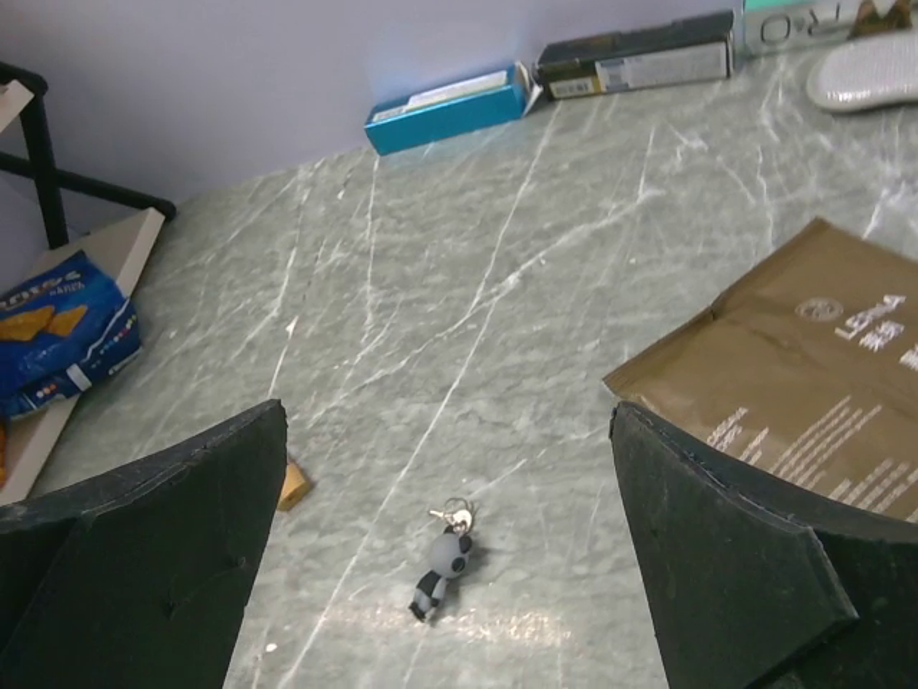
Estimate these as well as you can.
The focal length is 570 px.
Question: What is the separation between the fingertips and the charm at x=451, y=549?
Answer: About 231 millimeters from the charm at x=451, y=549.

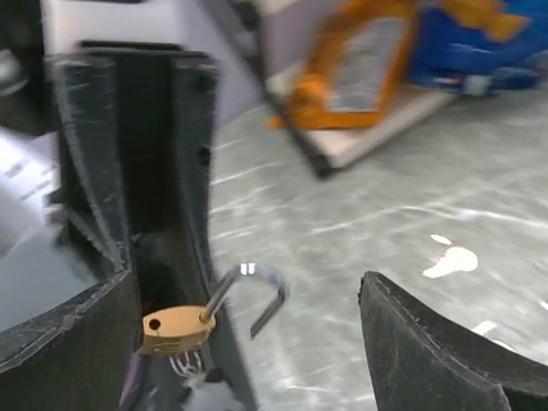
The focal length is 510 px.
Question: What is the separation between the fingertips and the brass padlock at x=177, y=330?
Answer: About 73 millimeters from the brass padlock at x=177, y=330.

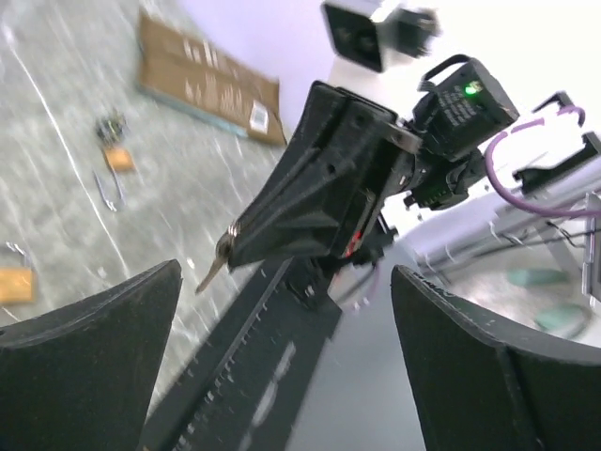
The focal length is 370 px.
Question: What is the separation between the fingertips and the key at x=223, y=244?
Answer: About 72 millimeters from the key at x=223, y=244.

